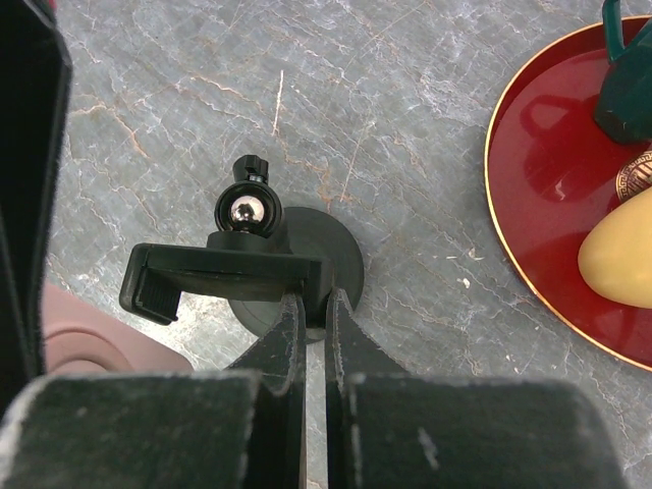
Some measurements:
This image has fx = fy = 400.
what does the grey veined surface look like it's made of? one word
Marble
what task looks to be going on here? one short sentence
The gripper seems to be grasping or moving a black clamp-style holder on a round base.
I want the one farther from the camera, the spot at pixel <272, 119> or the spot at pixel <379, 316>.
The spot at pixel <272, 119>
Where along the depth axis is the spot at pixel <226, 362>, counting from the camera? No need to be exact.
Roughly 31 cm
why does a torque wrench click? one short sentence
It clicks to signal that the set torque has been reached, so you know to stop tightening.
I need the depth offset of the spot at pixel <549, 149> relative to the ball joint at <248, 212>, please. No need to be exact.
Roughly 18 cm
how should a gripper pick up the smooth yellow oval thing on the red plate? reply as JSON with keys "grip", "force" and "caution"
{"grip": "close the fingers around its narrower width", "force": "gentle", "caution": "it is rounded and may roll or slip, and other items sit close by"}
